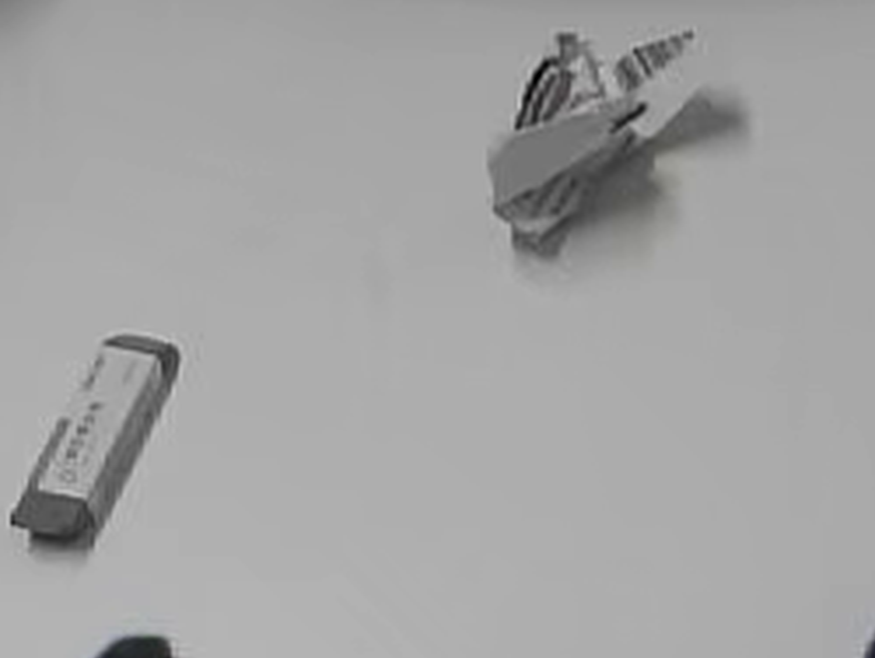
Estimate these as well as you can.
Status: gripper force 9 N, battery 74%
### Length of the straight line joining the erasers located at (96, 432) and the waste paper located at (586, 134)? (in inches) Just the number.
5.5

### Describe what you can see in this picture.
Two small objects lie apart on a plain, smooth surface. One is a printed bar with a pale label and darker ends, and the other looks like a crumpled, folded scrap with printed markings. Dark shapes, probably the gripper's fingertips, just show at the bottom edge.

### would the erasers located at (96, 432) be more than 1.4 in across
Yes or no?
no

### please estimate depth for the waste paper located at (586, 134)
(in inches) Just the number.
17.1

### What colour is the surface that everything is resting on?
Light grey

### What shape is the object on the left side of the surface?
It is a long, narrow rectangular block.

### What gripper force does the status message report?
The reported gripper force is 9 N.

